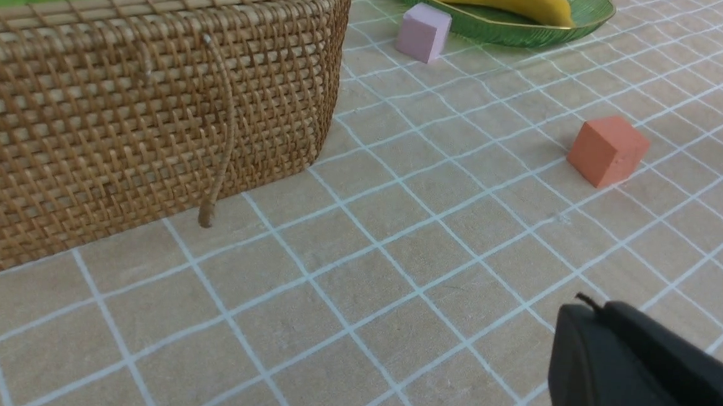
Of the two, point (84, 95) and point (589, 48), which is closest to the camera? point (84, 95)
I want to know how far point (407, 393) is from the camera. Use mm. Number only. 271
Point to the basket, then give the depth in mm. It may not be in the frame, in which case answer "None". (133, 129), 273 mm
